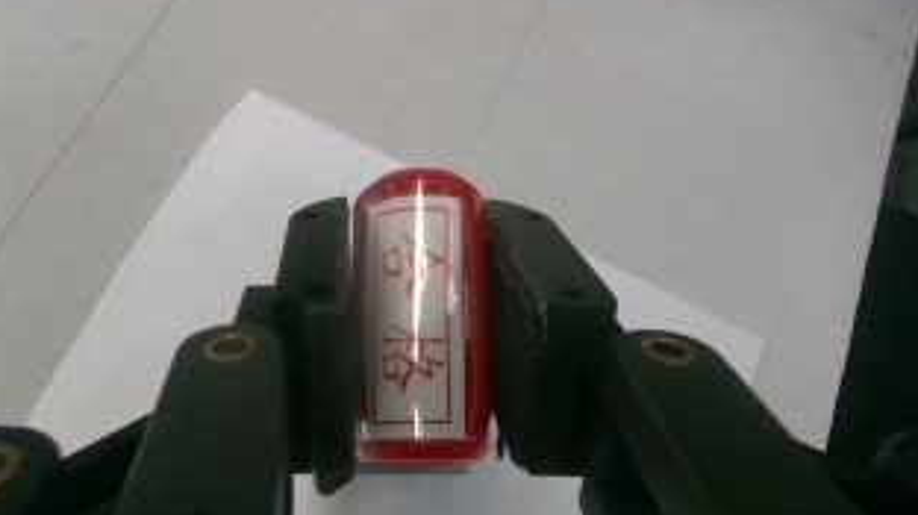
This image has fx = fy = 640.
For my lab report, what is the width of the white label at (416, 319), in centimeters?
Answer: 1.5 centimeters
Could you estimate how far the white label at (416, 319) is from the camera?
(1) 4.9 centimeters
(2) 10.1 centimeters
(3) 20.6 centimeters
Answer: (2) 10.1 centimeters
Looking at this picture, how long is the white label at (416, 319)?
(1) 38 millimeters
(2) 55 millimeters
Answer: (1) 38 millimeters
